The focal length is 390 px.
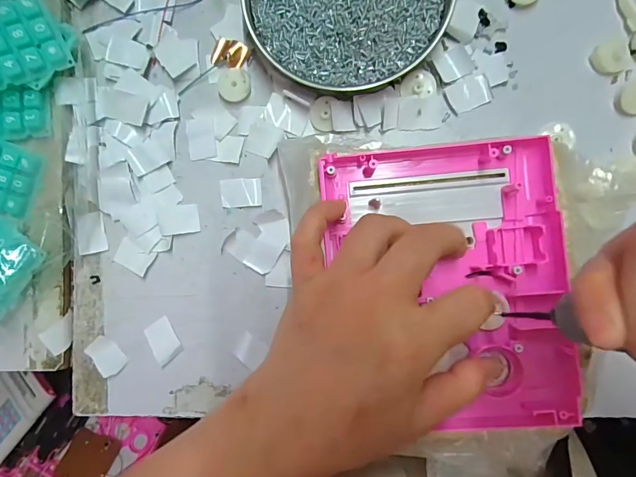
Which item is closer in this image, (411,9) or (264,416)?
(264,416)

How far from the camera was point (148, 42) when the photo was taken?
0.272m

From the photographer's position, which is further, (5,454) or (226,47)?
(5,454)

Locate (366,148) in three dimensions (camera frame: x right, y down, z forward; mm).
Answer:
(30, -57, 247)

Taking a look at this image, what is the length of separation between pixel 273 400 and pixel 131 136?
20.7 cm

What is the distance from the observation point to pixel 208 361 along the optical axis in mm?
270

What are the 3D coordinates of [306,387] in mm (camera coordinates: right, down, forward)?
(-6, 69, 181)

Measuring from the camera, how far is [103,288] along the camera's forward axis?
0.275 meters

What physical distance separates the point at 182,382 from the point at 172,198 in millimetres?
132

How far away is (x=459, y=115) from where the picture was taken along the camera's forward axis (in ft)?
0.898

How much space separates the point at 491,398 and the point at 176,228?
0.230 meters

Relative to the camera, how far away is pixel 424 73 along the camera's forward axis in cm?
26.7

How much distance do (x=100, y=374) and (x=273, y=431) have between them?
0.540ft

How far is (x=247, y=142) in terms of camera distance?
27.4 centimetres

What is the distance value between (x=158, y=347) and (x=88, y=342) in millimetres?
54

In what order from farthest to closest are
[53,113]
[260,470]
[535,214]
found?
[53,113], [535,214], [260,470]

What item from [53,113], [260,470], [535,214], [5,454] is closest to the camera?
[260,470]

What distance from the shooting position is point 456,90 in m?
0.271

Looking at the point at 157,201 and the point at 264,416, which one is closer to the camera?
the point at 264,416

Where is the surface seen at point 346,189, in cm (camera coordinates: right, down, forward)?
(1.7, -3.1, 24.1)

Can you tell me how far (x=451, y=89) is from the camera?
0.271 meters

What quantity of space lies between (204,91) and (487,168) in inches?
7.82

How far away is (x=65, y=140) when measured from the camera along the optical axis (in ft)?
0.881
